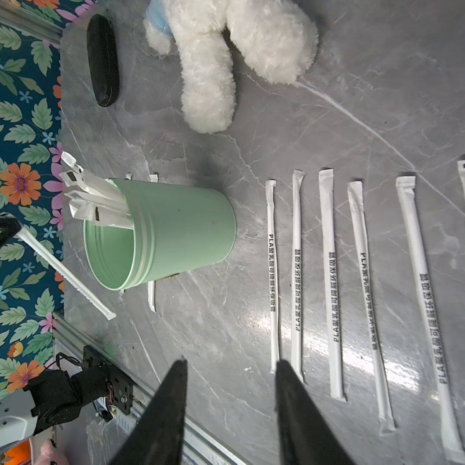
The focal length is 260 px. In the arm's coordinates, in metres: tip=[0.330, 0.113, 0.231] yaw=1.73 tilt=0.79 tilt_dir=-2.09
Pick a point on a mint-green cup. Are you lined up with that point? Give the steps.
Mint-green cup: pixel (180, 238)
Spot straight below the gripper: (223, 375)
Gap right in the picture ≈ -0.150 m
Gap up in the picture ≈ 0.038 m
Picture right, in the arm's axes = (cos(yaw), sin(yaw)) = (cos(1.73), sin(1.73)) = (-0.159, 0.987)
Picture up, in the arm's axes = (-sin(yaw), cos(yaw)) = (-0.987, -0.159)
Move = gap right · picture right + gap up · picture up = -0.150 · (-0.159, 0.987) + 0.038 · (-0.987, -0.159) = (-0.014, -0.154) m
Target = tip + move = (0.330, 0.113) + (-0.014, -0.154) = (0.316, -0.041) m
Length of the move = √((-0.014)² + (-0.154)²) = 0.155 m
Lined up (within 0.02 m)? 0.155 ≥ 0.02, so no
